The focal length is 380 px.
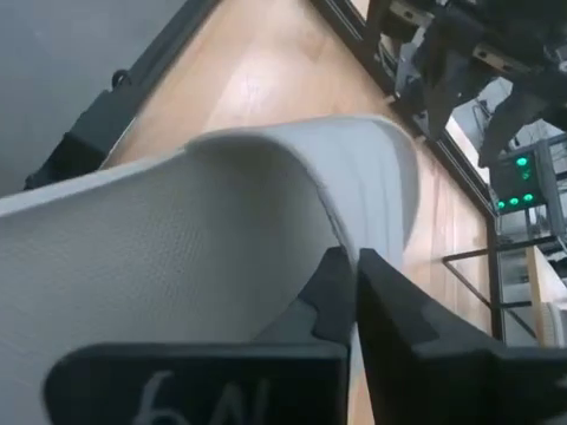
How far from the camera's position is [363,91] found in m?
0.578

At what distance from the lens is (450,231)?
0.653 meters

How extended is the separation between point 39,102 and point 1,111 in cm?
8.8

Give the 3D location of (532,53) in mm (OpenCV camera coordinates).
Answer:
(170, -108, 243)

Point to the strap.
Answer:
(294, 253)

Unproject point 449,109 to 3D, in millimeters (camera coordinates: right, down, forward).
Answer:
(112, -70, 247)

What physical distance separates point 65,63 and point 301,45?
0.890 meters

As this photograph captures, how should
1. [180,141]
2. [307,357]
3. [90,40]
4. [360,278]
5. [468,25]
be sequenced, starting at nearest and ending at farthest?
[307,357] → [360,278] → [468,25] → [180,141] → [90,40]

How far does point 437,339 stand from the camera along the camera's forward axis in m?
0.059

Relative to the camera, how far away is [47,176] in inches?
9.94

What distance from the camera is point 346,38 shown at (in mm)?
586

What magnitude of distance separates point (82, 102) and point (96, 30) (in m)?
0.255

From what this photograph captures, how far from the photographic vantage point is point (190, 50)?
1.243ft

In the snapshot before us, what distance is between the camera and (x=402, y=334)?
6.3cm

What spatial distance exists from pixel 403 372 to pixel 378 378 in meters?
0.017

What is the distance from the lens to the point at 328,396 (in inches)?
1.34

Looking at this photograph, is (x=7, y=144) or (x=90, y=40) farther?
(x=90, y=40)

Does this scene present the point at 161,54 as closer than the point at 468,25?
No
